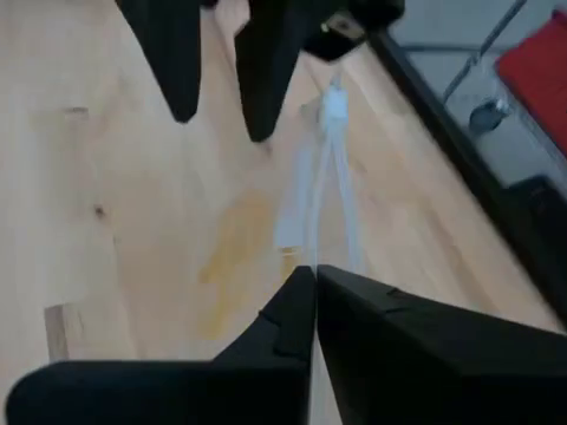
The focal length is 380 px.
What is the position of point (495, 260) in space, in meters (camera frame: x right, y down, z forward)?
(0.181, 0.041, 0.330)

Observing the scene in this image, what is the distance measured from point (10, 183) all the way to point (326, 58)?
0.220m

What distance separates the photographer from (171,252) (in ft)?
0.826

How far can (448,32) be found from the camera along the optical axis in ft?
6.926

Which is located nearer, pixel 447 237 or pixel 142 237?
pixel 142 237

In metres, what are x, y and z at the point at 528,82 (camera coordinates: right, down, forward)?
(0.712, -0.379, 1.121)

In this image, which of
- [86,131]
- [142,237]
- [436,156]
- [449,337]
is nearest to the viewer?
[449,337]

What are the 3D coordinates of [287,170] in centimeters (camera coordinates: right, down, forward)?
(0.3, -3.5, 31.8)

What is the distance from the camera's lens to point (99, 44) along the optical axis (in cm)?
33.4

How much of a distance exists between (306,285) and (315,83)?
0.337 metres

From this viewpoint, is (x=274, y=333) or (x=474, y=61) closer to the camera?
(x=274, y=333)

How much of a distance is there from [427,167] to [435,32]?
204.0cm

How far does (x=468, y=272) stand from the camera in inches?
12.35

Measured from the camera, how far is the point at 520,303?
0.310 metres

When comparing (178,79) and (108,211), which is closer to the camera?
(178,79)

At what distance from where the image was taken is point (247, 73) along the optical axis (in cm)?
17.1

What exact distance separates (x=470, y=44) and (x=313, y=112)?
2167mm

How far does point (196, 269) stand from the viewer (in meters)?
0.250

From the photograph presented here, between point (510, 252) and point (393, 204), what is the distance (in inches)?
4.48

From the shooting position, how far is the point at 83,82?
1.008 ft

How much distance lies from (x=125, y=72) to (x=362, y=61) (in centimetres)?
25.5

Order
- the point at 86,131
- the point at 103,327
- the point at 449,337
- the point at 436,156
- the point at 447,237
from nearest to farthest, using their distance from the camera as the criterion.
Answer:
the point at 449,337 → the point at 103,327 → the point at 86,131 → the point at 447,237 → the point at 436,156

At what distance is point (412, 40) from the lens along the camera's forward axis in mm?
1948
